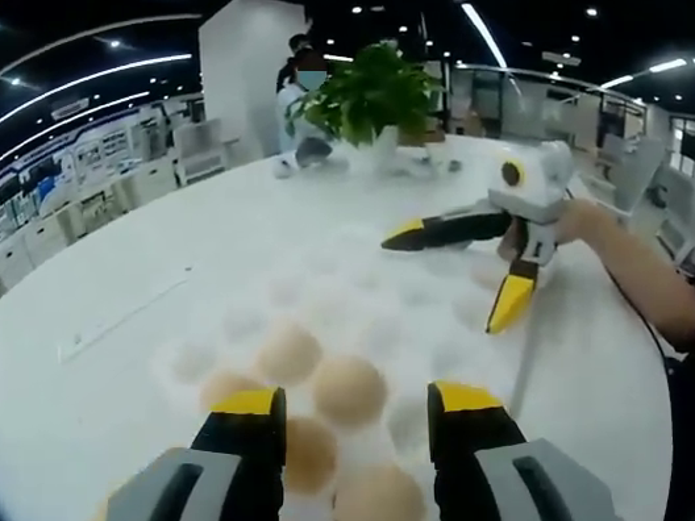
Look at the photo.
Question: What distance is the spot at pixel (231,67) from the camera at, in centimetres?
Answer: approx. 241.8 cm

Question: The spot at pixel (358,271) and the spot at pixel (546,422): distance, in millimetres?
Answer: approx. 214 mm

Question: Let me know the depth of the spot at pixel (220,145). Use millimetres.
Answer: approx. 2424 mm

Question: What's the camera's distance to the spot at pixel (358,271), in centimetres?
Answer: approx. 26.9 cm

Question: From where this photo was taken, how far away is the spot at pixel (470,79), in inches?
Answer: approx. 174.8 in

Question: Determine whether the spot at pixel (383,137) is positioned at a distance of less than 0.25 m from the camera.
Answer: no

